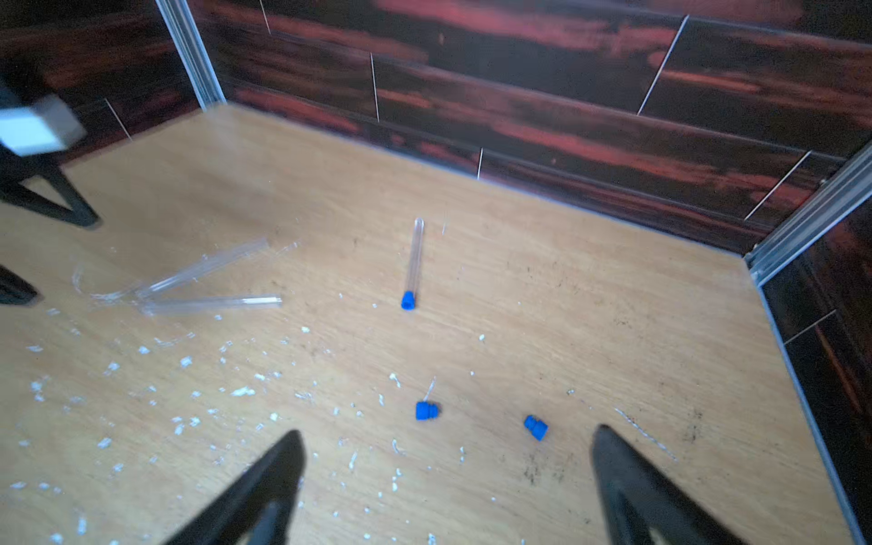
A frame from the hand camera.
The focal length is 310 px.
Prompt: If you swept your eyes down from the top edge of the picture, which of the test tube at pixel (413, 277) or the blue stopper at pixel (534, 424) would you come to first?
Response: the test tube

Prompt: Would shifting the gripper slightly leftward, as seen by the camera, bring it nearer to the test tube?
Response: yes

